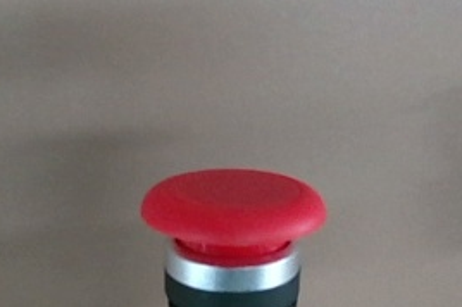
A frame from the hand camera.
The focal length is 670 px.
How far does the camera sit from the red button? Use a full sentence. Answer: The range from the camera to the red button is 5.1 in.
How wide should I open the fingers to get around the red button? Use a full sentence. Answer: The red button is roughly 1.5 in across.
